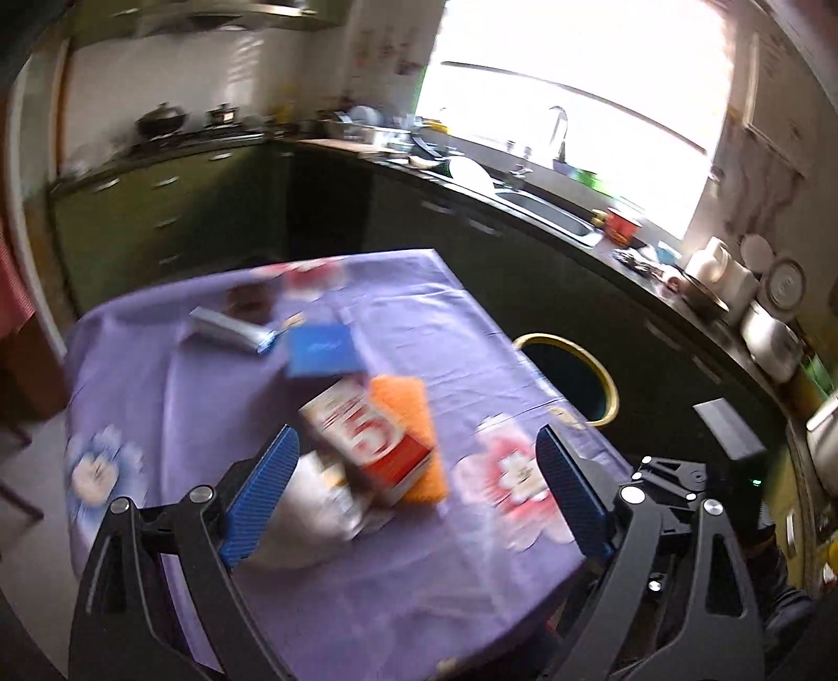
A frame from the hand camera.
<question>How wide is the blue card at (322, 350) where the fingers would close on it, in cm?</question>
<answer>7.0 centimeters</answer>
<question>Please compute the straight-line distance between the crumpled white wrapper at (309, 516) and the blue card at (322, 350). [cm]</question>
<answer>17.1 centimeters</answer>
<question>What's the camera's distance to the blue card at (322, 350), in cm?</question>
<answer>31.7 centimeters</answer>
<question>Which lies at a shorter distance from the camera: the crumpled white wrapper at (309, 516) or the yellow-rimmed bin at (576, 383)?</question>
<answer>the crumpled white wrapper</answer>
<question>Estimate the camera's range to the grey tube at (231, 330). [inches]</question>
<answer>13.9 inches</answer>
